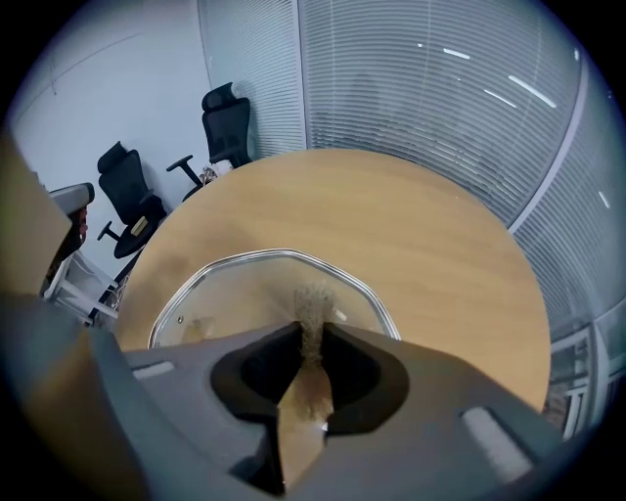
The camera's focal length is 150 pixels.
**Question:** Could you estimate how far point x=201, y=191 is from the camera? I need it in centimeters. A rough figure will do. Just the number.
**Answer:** 36

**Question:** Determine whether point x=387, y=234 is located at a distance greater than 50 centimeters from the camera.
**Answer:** No

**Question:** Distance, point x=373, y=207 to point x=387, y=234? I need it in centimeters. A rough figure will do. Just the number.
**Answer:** 7

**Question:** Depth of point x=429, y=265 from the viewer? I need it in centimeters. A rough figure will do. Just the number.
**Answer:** 18

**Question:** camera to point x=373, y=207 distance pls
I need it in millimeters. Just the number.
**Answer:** 268

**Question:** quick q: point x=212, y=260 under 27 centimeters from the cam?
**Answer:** Yes

